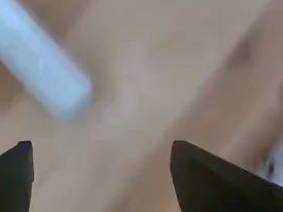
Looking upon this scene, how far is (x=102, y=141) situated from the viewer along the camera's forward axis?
203mm

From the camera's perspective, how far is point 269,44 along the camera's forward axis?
0.227 m

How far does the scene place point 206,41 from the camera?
0.211 metres

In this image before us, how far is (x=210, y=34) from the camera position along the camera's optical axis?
211 mm

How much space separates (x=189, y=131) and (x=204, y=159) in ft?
0.416

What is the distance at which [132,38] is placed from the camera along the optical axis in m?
0.195

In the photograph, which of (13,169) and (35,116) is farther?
(35,116)

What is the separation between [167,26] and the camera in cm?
20.0

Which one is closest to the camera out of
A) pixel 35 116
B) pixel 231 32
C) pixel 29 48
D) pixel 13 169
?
pixel 13 169

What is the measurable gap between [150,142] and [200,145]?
0.114ft

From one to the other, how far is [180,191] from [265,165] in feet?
0.513

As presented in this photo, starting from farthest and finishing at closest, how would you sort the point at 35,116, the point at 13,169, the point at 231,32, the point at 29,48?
the point at 231,32
the point at 35,116
the point at 29,48
the point at 13,169

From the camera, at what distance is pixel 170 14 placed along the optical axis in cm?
19.9

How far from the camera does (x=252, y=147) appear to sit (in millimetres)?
241

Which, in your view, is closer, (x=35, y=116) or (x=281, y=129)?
(x=35, y=116)

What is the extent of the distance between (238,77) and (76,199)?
127 millimetres

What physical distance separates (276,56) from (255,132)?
5.1 cm

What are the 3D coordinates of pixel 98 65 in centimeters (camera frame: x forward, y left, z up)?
(19.1, 2.5, 2.3)

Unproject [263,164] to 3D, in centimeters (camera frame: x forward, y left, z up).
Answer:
(24.6, -7.9, -3.9)

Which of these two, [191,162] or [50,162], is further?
[50,162]

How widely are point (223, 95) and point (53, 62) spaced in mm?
113

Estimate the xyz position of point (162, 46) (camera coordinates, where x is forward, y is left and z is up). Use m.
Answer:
(0.202, -0.011, 0.035)

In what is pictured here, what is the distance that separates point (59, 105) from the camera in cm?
17.2
